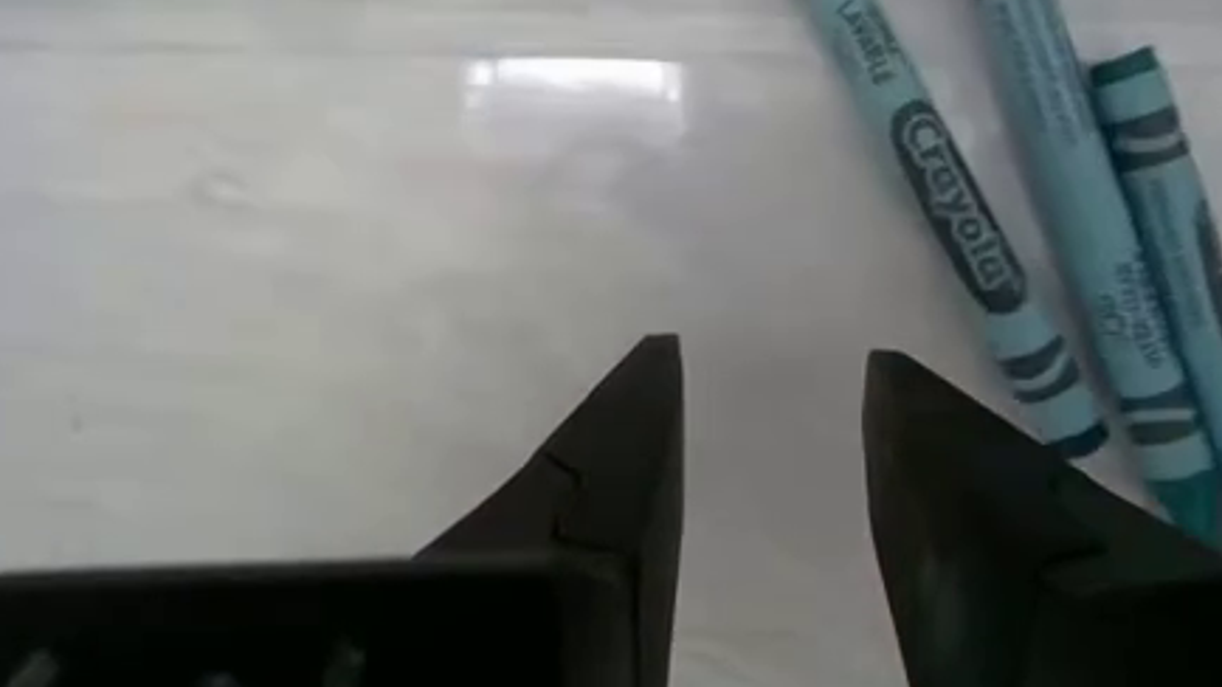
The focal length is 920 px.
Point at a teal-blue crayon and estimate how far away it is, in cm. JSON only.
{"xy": [1040, 91], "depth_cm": 11.8}
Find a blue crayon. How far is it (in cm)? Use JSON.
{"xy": [1029, 347], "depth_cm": 11.8}
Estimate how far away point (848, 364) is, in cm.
13.0
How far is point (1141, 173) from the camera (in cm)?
11.6
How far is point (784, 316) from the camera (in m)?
0.131
